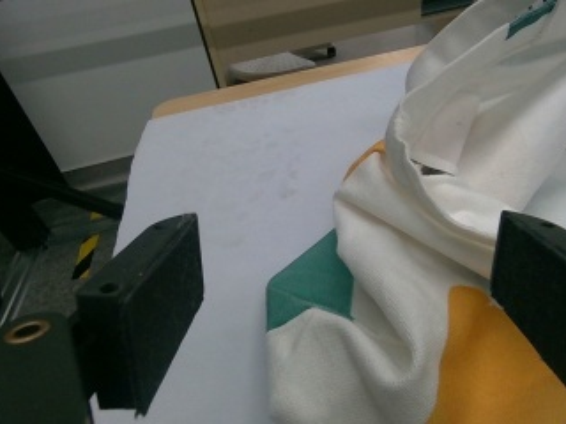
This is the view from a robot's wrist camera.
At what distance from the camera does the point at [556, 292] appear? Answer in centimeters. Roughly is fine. 8 centimeters.
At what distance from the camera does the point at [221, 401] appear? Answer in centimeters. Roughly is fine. 22 centimeters.
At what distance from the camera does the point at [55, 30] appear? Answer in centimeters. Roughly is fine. 120 centimeters.
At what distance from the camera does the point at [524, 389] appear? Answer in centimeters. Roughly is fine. 15 centimeters.
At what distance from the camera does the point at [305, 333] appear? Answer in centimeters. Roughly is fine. 22 centimeters.
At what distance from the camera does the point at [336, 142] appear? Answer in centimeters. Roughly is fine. 34 centimeters.
